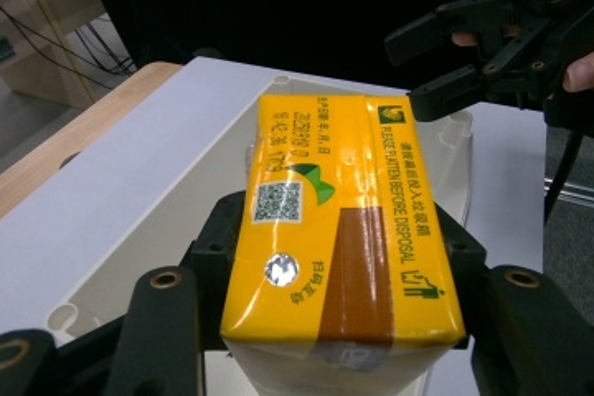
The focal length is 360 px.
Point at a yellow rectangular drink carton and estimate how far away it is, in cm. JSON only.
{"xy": [340, 223], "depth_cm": 7.6}
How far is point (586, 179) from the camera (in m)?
1.21
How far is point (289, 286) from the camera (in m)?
0.07
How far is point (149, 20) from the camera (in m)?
1.27
